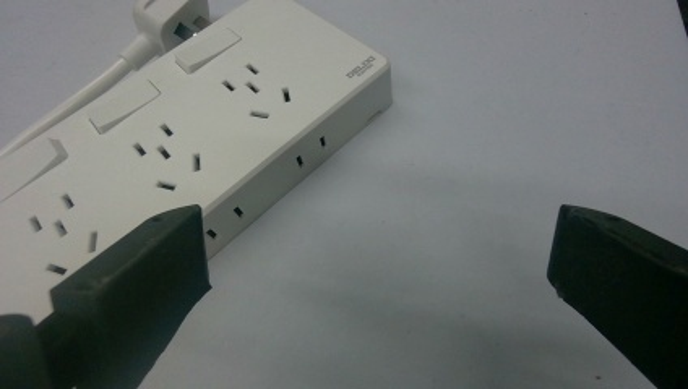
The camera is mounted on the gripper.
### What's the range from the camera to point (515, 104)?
~15.9 centimetres

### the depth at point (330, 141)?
~14.9 centimetres

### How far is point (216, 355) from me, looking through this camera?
~12.3 centimetres

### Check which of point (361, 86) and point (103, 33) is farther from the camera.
point (103, 33)

